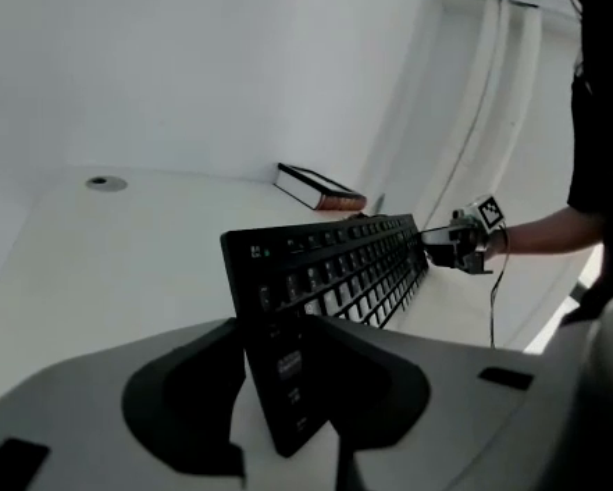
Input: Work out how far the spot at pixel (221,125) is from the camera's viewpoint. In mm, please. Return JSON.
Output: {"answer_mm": 394}
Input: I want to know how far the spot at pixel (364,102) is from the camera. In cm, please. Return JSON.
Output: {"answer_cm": 68.3}
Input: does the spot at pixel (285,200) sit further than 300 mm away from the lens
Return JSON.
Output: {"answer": true}
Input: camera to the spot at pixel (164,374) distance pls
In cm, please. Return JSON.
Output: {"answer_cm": 4.6}
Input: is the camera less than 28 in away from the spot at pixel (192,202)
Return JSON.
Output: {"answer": true}
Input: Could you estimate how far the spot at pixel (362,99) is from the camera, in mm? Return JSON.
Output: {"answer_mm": 664}
